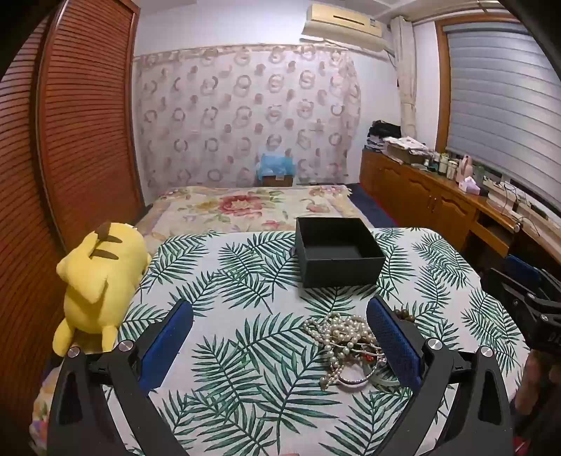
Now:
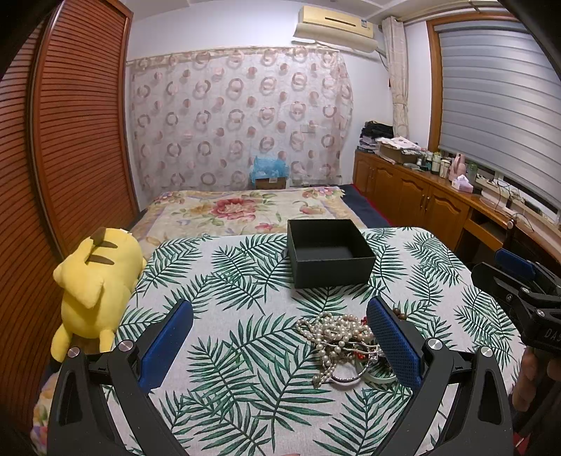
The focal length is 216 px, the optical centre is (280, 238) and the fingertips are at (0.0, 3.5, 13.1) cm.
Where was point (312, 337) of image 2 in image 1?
[320, 338]
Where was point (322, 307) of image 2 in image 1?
[330, 307]
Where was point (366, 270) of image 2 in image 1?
[375, 271]
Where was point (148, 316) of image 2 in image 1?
[152, 313]
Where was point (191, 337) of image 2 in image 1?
[195, 336]
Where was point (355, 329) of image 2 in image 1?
[364, 330]
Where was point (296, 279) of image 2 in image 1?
[304, 278]
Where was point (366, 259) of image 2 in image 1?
[376, 259]
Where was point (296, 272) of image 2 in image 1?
[304, 270]
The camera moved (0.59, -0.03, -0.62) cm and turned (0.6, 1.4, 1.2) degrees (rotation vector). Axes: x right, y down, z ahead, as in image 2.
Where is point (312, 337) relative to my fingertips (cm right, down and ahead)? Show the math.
In image 1: (320, 338)
Lens distortion: small
With the camera's turn undone = (320, 338) rotated by (-0.6, -1.4, -1.2) degrees = (317, 340)
Shift in x = 317 − 312 = 5 px, too small to triangulate
Estimated depth ≈ 25.4 cm
Right of the camera ≈ 4.2 cm
Down from the camera ≈ 12.7 cm
From the fingertips = (right, down, depth) − fingertips = (4.2, 12.7, 25.4) − (0.0, 3.5, 13.1) = (4.2, 9.2, 12.3) cm
Between the fingers? no
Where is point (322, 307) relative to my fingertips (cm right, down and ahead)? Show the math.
In image 1: (330, 307)
Lens distortion: small
With the camera's turn undone = (330, 307) rotated by (-0.6, -1.4, -1.2) degrees = (326, 308)
Shift in x = 326 − 322 = 4 px, too small to triangulate
Estimated depth ≈ 30.1 cm
Right of the camera ≈ 6.1 cm
Down from the camera ≈ 10.0 cm
From the fingertips = (right, down, depth) − fingertips = (6.1, 10.0, 30.1) − (0.0, 3.5, 13.1) = (6.1, 6.5, 17.0) cm
Between the fingers? no
